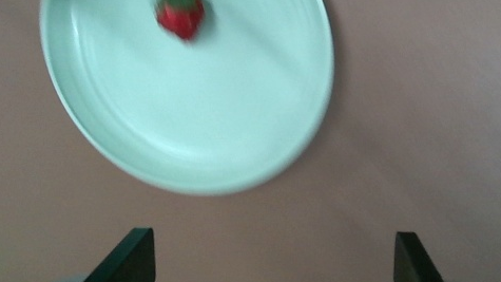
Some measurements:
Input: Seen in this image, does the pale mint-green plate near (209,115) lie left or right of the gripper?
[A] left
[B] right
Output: A
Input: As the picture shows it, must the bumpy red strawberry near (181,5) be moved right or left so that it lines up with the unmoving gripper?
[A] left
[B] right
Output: B
